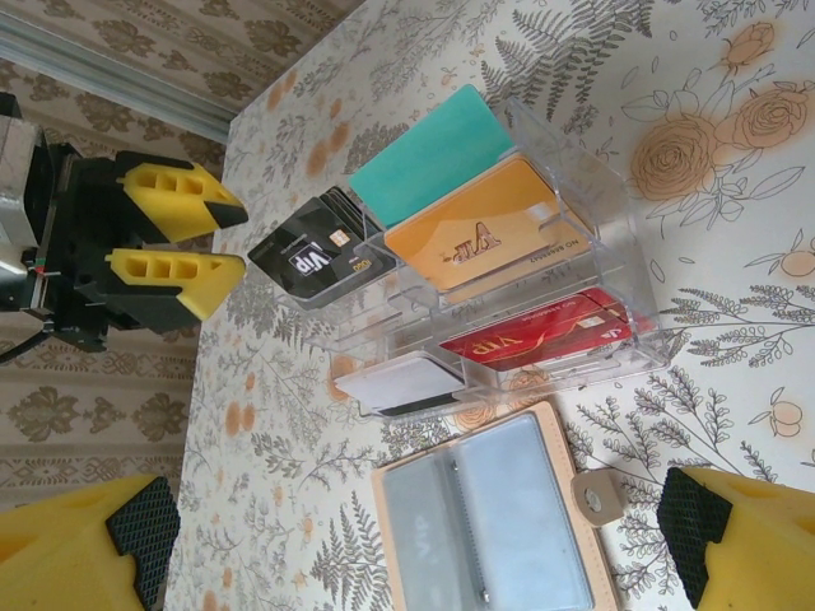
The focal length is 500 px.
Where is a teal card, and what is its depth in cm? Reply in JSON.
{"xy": [460, 140], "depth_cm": 21.5}
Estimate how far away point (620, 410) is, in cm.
24.2
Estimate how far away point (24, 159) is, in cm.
20.4
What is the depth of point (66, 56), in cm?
65.0
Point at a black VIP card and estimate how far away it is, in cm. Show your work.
Position in the image: (312, 255)
Edges: (287, 220), (348, 290)
Size in the image = sqrt((348 - 287)**2 + (290 - 220)**2) = 93 px
Real size ~ 5.5 cm
Distance from the camera = focal length * real size / size in the image = 500 * 5.5 / 93 = 29.6 cm
